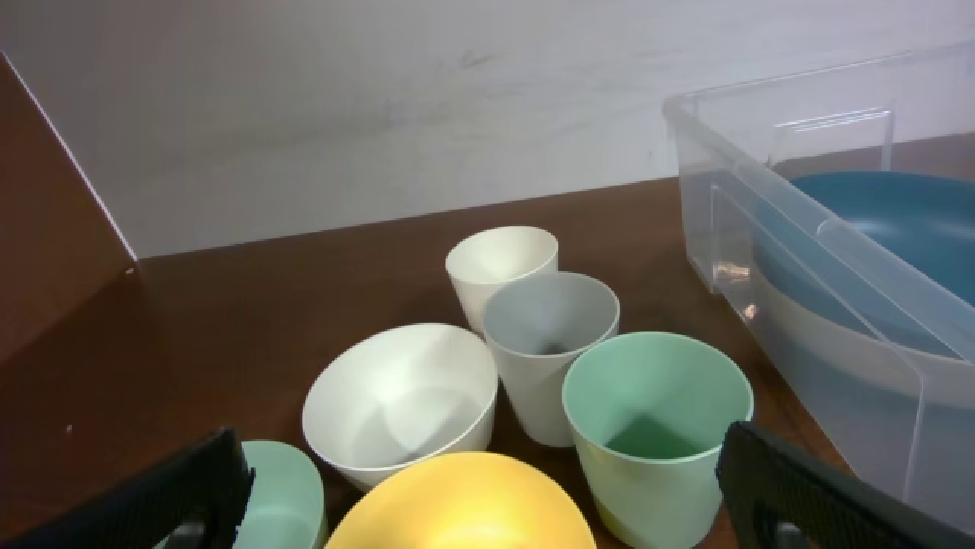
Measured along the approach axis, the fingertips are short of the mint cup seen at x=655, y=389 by 0.13 m.
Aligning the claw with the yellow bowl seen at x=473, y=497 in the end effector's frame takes 0.01 m left and 0.13 m down.
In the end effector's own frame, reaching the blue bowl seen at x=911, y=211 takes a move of 0.31 m right, 0.04 m down and 0.27 m forward.
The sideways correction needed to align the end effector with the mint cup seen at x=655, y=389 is 0.09 m right.
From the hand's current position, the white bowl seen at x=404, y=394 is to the left.
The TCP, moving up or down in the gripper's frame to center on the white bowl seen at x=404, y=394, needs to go 0.16 m down.
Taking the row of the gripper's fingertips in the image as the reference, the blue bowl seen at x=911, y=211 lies above it.
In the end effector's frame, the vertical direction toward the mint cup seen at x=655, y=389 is down.
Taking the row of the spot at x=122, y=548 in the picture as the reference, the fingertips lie above it.
